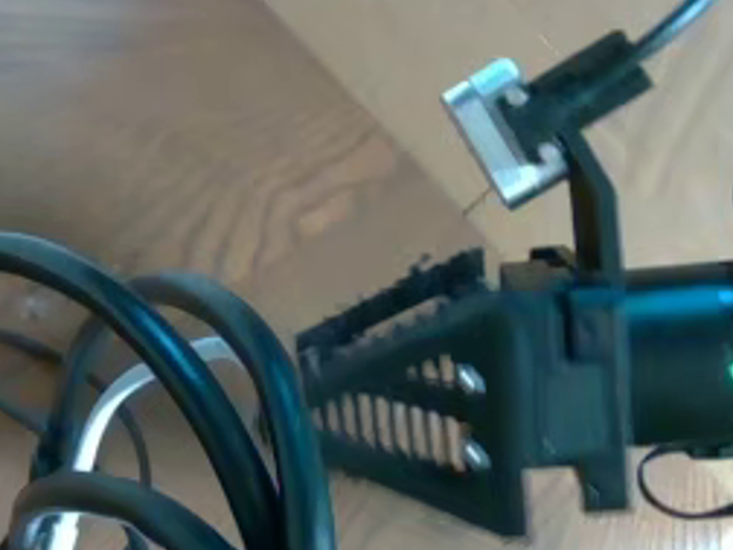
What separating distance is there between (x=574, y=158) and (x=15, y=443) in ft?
0.874

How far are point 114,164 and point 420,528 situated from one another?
0.293 meters

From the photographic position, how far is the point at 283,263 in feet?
2.142

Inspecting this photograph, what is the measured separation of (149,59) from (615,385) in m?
0.544

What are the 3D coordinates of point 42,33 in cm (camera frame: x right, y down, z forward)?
(-22.0, -16.3, 63.1)

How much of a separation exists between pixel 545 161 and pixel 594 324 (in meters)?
0.054

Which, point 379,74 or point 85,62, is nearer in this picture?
point 85,62

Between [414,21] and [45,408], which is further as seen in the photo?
[414,21]

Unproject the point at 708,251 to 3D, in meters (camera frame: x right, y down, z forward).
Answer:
(0.304, -0.020, 0.867)

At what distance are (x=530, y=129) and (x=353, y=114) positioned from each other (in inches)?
25.33

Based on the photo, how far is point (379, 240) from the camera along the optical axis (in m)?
0.773

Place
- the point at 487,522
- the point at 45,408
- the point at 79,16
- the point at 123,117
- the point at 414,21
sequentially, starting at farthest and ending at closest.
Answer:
1. the point at 414,21
2. the point at 79,16
3. the point at 123,117
4. the point at 45,408
5. the point at 487,522

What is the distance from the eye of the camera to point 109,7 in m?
0.722

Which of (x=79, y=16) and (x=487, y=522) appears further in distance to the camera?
(x=79, y=16)

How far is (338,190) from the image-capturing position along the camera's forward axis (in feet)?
2.575

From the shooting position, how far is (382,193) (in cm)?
84.1

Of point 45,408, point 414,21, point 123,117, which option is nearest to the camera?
point 45,408

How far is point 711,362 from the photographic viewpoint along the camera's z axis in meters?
0.271

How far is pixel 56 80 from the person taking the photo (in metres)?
0.608

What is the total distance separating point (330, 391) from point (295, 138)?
548 millimetres

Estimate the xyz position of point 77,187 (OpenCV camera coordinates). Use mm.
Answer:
(-171, -51, 548)

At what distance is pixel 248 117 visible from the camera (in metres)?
0.764

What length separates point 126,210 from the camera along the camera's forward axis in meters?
0.565
